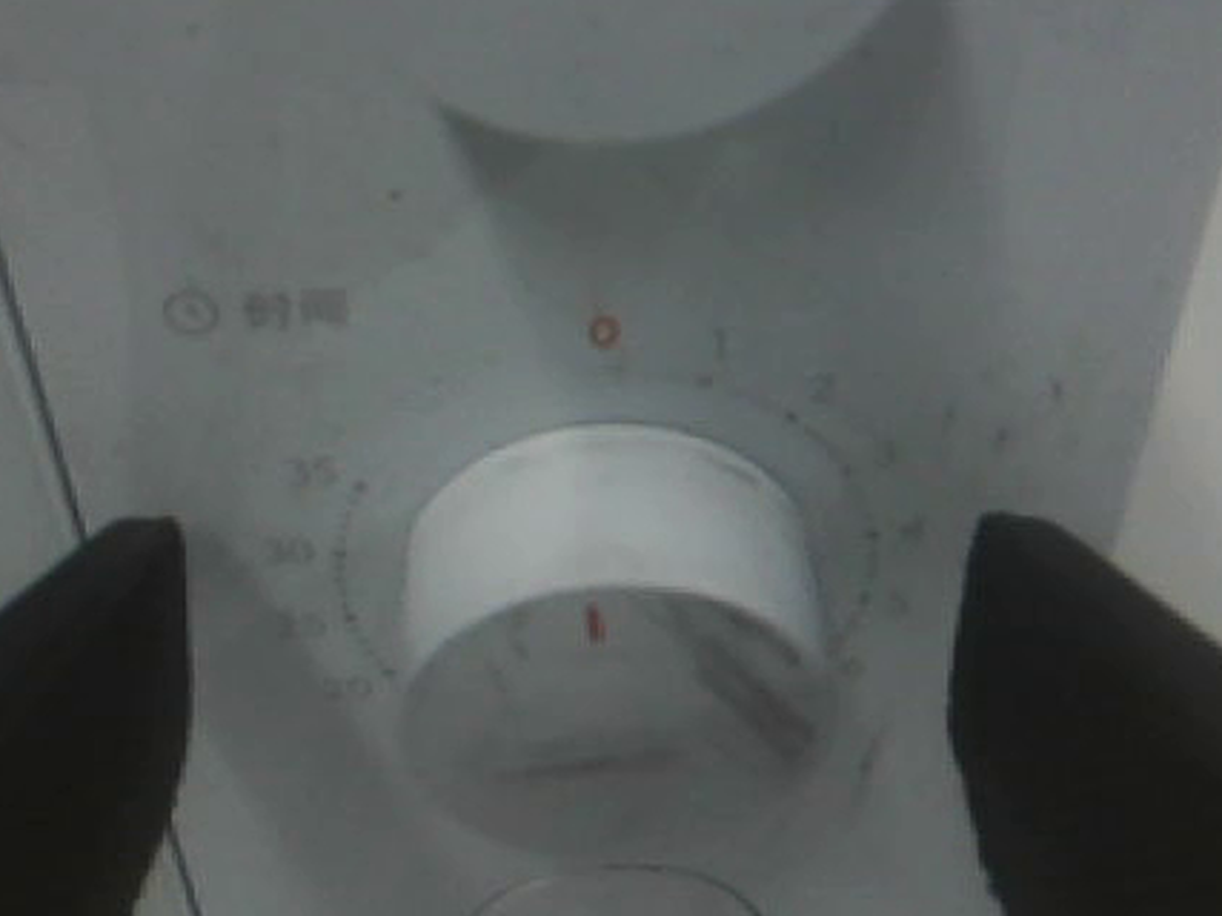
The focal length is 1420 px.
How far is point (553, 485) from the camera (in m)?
0.12
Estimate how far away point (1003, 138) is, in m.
0.11
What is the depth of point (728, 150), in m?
0.10
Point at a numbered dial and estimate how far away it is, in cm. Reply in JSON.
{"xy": [616, 691], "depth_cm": 11.5}
